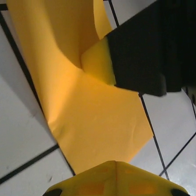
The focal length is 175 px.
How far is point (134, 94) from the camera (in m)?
0.184
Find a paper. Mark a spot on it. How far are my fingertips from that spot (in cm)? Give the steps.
Where the fingertips would meet: pixel (113, 170), depth: about 9.4 cm
Paper: pixel (95, 119), depth: about 15.3 cm
Ahead = object depth - fingertip depth = 15.3 - 9.4 = 5.9 cm
Right of the fingertips: about -1.6 cm
Down from the fingertips: about -2.3 cm
Straight-line distance = sqrt(ahead^2 + right^2 + down^2) = sqrt(5.9^2 + (-1.6)^2 + (-2.3)^2) = 6.5 cm
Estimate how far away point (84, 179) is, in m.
0.072
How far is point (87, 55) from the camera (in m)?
0.132
